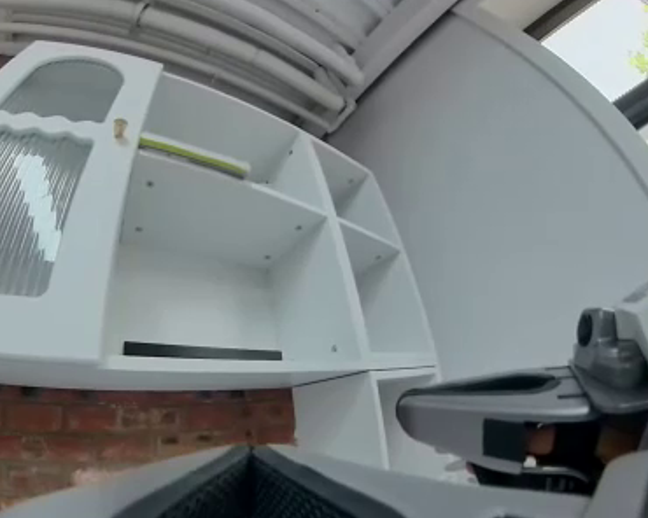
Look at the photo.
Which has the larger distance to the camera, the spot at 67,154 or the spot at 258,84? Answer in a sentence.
Ranking the spot at 67,154 and the spot at 258,84 by depth, the farther comes out as the spot at 258,84.
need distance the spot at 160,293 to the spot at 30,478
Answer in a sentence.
distance from the spot at 160,293 to the spot at 30,478 is roughly 45.8 centimetres
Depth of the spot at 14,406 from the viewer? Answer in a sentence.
The camera sees the spot at 14,406 at a depth of 21.1 centimetres.
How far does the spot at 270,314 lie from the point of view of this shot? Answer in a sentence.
The photo places the spot at 270,314 at a depth of 64.5 centimetres.
